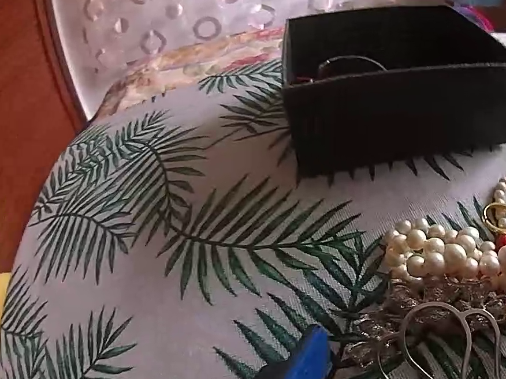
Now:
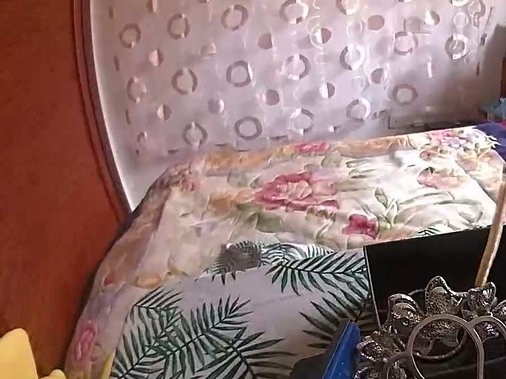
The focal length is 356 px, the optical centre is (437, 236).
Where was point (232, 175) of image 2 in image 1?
[188, 66]
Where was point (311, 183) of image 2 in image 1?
hidden
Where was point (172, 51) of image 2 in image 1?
out of view
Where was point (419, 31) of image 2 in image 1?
out of view
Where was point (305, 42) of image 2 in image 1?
out of view
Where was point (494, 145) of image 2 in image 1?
hidden
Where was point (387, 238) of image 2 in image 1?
hidden
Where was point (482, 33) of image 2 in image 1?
out of view
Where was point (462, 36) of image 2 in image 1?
out of view
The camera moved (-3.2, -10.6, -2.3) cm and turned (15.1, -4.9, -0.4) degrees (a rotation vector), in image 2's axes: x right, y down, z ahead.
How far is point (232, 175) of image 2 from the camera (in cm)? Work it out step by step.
Same point in image 1: (188, 66)
Lens distortion: too large to triangulate
Estimated depth ≈ 108.2 cm
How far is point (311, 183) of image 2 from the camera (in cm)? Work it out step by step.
Same point in image 1: hidden, so can't triangulate
Estimated depth ≈ 107.5 cm
